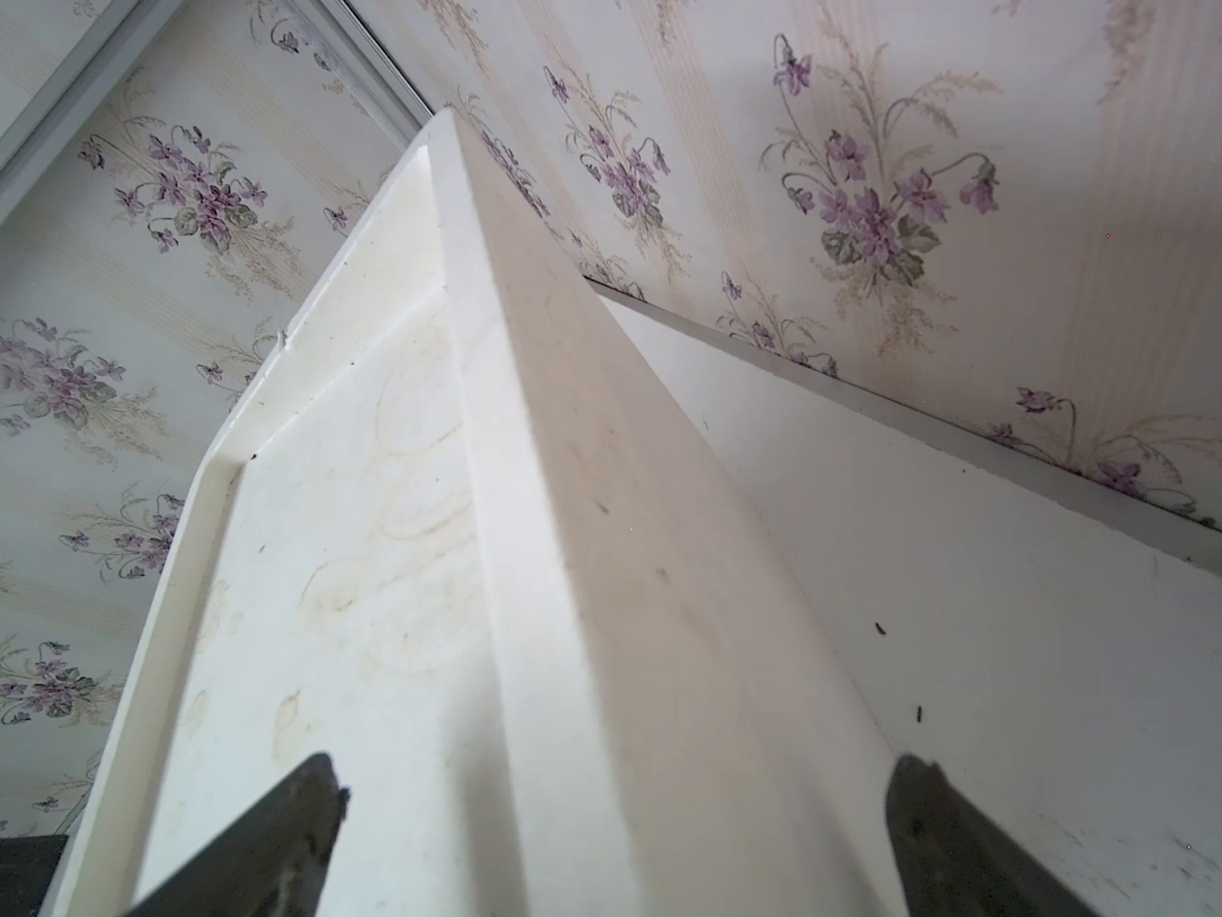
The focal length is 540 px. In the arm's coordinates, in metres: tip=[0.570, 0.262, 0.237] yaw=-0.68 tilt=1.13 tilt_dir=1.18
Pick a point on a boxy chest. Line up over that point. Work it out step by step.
Boxy chest: at (538, 501)
Spot straight below the gripper: (857, 839)
Error right in the image ≈ 0.010 m, after correcting for the viewing angle (in raw pixels, the point is left of the landing spot)
Error up in the image ≈ 0.032 m
Image right, in the arm's axes = (cos(yaw), sin(yaw)) = (cos(-0.68), sin(-0.68)) = (0.778, -0.629)
Image up, in the arm's axes = (-sin(yaw), cos(yaw)) = (0.629, 0.778)
Move = error right × image right + error up × image up = 0.010 × (0.778, -0.629) + 0.032 × (0.629, 0.778) = (0.028, 0.019) m
Target = tip + move = (0.570, 0.262) + (0.028, 0.019) = (0.598, 0.281) m
Distance to move = √(0.028² + 0.019²) = 0.034 m
Lined up before the move (within 0.02 m)? 0.034 ≥ 0.02, so no
